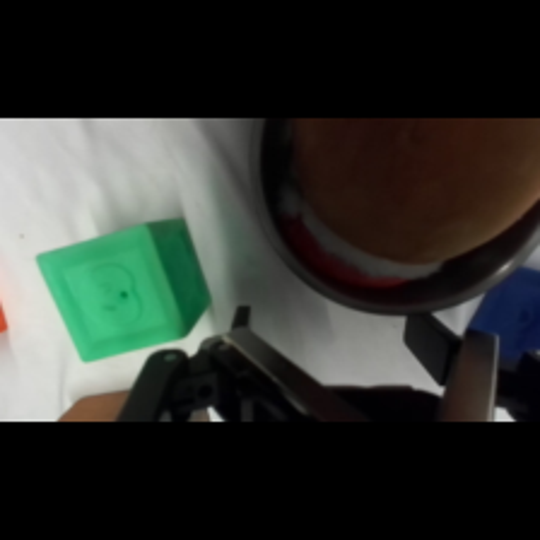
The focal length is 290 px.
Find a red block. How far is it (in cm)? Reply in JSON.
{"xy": [3, 317], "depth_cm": 19.2}
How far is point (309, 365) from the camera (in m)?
0.19
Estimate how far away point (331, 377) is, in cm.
19.3
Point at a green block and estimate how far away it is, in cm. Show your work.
Position in the image: (121, 290)
Endpoints: (110, 235), (142, 346)
Apparent span = √((142 - 110)² + (346 - 235)²) = 116 px
Actual span ≈ 5.5 cm
Depth = focal length · actual span / apparent span = 290 · 5.5 / 116 = 13.8 cm
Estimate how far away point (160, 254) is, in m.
0.14
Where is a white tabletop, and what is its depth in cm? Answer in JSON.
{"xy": [133, 169], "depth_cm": 17.1}
